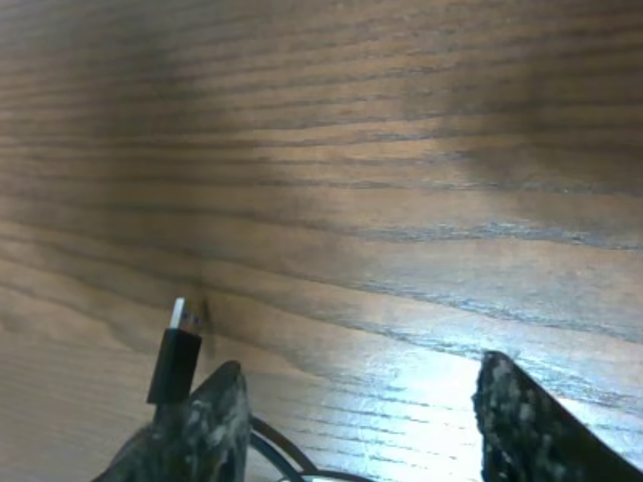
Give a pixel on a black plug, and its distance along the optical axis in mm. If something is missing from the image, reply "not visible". (x=175, y=361), 192 mm
